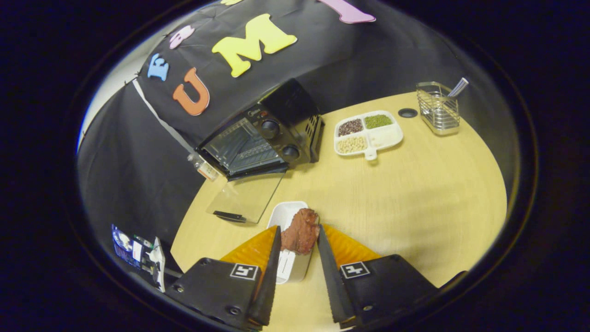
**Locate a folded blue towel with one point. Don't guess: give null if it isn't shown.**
null

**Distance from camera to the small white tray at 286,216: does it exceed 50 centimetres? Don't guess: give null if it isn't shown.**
no

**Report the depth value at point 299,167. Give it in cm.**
approximately 37 centimetres

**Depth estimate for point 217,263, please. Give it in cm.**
approximately 6 centimetres

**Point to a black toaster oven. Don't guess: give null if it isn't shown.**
262,133

